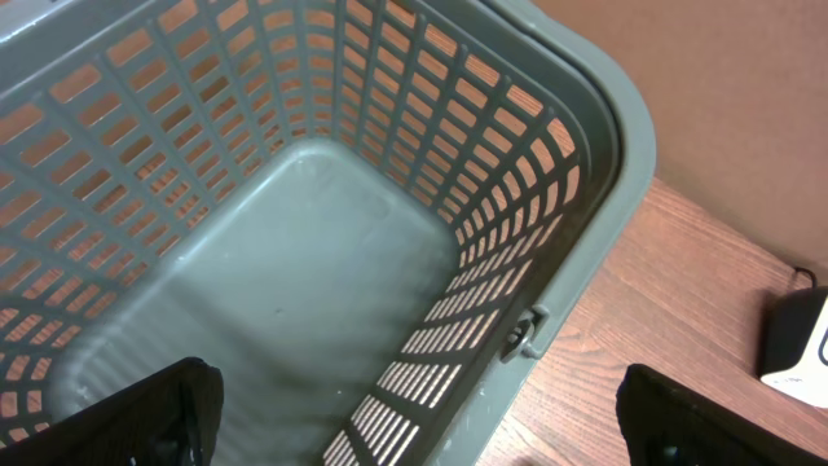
Project the fingertip-to-grey plastic lattice basket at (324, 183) vector onto the approach axis: how long is it (centimeters)? Round it. Spell it out. Thirty-eight centimetres
For the grey plastic lattice basket, what's the left/right correction for the gripper (centimeters)? Round it. Spell it out. Left ten centimetres
